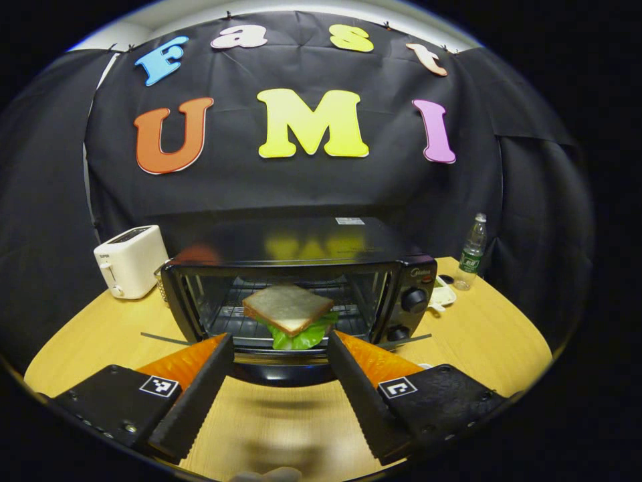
[request] Estimate how far from the lens point [394, 305] is. In meters, please.
[reply] 0.234m from the camera.
[request] What depth would a depth sensor at the camera report for point [406, 185]? In meters, please.
[reply] Somewhere near 0.625m.
[request] How far is point [445, 287] to point [366, 102]? In meters, please.
[reply] It comes to 0.643m.
[request] Let me know the depth of point [406, 187]. In meters, please.
[reply] About 0.627m.
